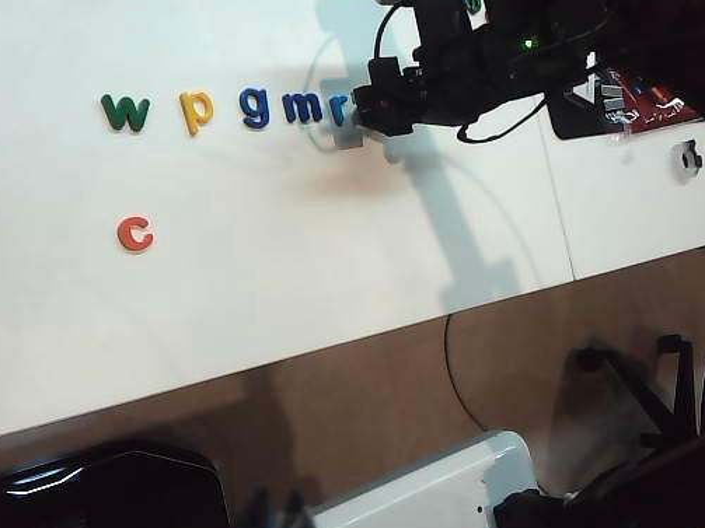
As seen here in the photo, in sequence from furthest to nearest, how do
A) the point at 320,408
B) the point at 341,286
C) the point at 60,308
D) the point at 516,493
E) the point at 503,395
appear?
the point at 503,395 > the point at 320,408 > the point at 516,493 > the point at 341,286 > the point at 60,308

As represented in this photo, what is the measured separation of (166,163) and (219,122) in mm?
57

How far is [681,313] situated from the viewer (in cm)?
223.8

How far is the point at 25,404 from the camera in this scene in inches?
15.37

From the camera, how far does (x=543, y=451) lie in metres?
1.759

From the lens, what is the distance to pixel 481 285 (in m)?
0.626

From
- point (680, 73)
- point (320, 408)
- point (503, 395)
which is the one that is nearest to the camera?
point (680, 73)

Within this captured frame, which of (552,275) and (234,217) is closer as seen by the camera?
(234,217)

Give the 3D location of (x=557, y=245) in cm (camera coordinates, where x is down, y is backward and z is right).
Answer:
(-2.0, -70.0, 22.3)

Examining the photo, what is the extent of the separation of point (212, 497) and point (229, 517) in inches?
2.39

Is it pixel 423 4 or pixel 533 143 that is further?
pixel 533 143

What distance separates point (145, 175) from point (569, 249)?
46.8 cm

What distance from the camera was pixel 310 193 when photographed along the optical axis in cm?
53.1

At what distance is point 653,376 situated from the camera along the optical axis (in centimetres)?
209.2

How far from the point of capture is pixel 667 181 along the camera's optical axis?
2.778 feet

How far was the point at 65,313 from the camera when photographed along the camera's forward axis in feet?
1.348

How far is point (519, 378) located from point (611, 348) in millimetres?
427

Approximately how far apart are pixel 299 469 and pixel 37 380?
1019mm

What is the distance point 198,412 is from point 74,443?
22.8 cm

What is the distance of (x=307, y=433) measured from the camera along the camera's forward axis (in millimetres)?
1370

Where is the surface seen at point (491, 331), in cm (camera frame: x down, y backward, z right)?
(18.1, -172.0, 37.3)

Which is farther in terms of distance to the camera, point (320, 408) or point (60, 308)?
point (320, 408)

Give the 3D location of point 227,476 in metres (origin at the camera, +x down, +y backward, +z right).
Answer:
(0.421, -1.258, -0.246)
